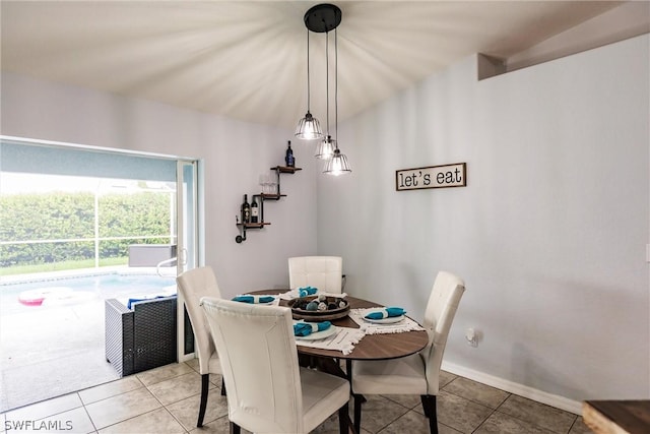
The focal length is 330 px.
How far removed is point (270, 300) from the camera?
2.46 meters

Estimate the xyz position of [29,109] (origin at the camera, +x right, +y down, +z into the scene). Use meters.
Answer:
(-2.10, -0.77, 2.36)

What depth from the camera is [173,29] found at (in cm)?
211

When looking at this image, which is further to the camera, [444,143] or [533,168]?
[444,143]

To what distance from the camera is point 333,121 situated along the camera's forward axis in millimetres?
3955

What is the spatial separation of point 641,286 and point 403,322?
153 centimetres

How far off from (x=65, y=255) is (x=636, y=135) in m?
6.74

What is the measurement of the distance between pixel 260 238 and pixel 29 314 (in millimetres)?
3724

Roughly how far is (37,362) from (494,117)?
15.5 ft

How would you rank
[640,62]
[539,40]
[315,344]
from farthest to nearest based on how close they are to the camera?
[539,40]
[640,62]
[315,344]

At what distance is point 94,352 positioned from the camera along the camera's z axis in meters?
3.44

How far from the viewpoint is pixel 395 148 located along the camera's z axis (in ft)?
11.2

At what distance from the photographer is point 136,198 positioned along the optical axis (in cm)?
427

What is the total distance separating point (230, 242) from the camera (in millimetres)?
3465

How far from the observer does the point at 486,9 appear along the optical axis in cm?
222

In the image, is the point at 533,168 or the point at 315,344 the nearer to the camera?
the point at 315,344

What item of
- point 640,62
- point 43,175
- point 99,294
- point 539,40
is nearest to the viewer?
point 640,62

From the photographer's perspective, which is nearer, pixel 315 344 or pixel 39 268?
pixel 315 344

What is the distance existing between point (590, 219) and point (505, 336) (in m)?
1.10

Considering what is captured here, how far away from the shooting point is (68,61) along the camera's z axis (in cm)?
227

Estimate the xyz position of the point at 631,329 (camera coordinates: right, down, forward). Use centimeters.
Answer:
(198, 73, 214)

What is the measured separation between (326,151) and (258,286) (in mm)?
1982

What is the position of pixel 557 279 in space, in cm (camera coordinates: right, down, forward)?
(170, 45, 242)
